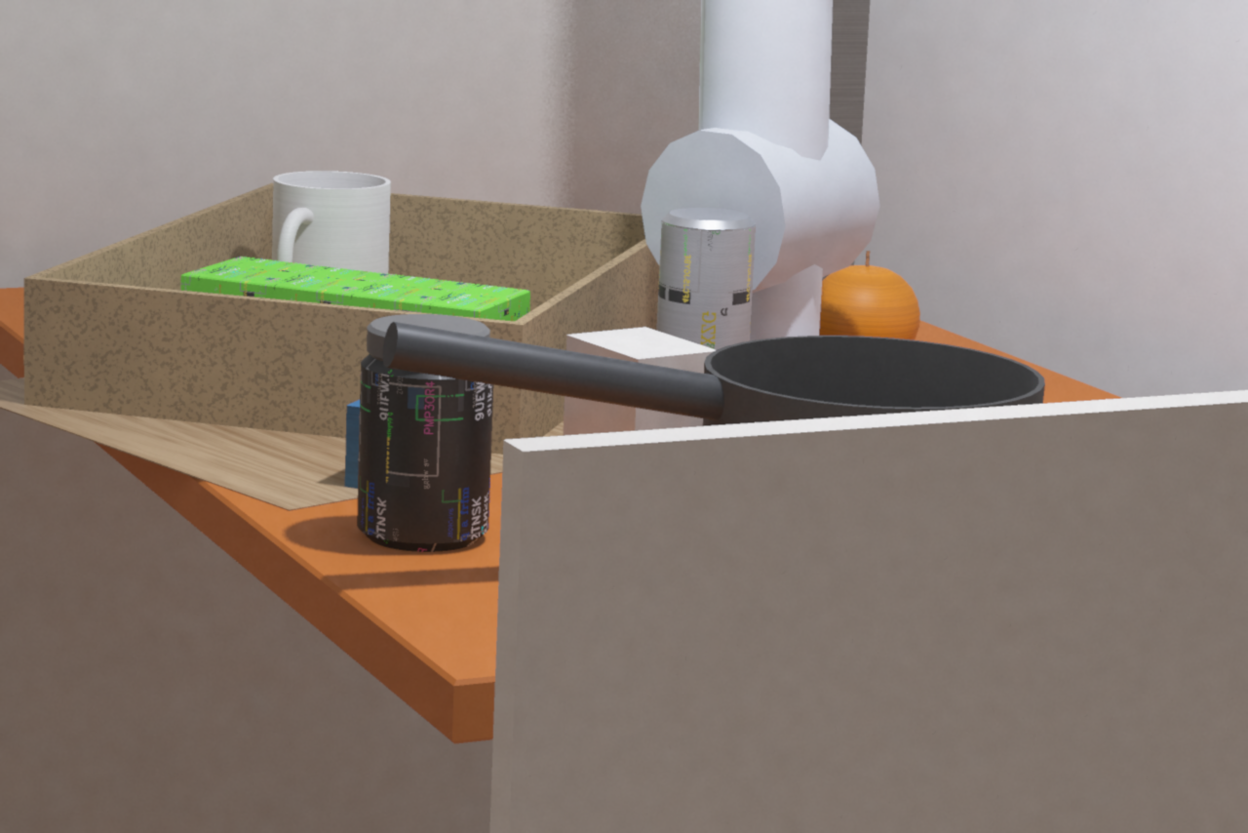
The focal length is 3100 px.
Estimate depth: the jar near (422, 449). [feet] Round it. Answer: 5
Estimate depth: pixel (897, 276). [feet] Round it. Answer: 7
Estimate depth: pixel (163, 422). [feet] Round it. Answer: 6
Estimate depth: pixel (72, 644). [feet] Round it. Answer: 7
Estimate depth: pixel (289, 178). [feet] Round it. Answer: 7
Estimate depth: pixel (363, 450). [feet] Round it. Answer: 5
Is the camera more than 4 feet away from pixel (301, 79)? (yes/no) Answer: Yes.
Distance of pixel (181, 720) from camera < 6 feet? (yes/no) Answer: No.
